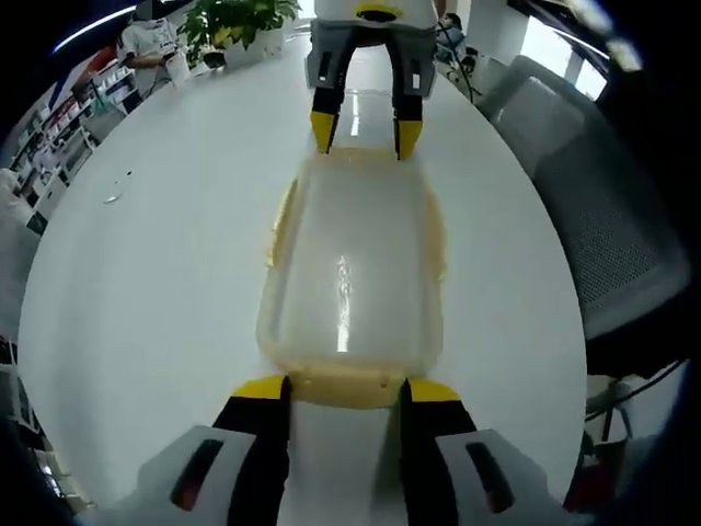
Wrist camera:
Which of the white round table at (153, 286) and the point at (182, 134) is at the greater distance from the camera?

The point at (182, 134)

Which of the point at (176, 296) and the point at (183, 236) is at the greater distance from the camera?

The point at (183, 236)

Which of the point at (411, 282) and the point at (365, 194) is at the greater distance from the camera?

The point at (365, 194)

